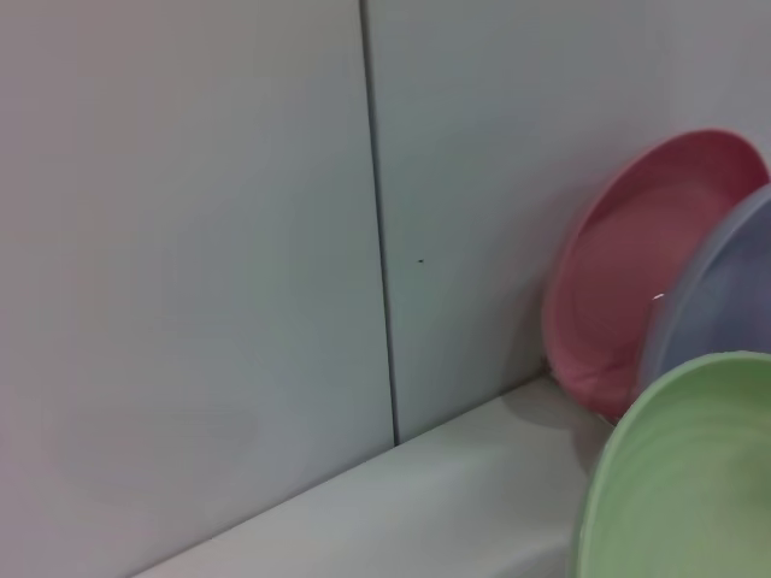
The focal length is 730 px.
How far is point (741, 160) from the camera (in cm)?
46.9
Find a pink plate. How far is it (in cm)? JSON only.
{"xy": [637, 266], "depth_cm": 49.2}
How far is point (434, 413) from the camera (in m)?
0.509
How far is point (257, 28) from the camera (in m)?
0.326
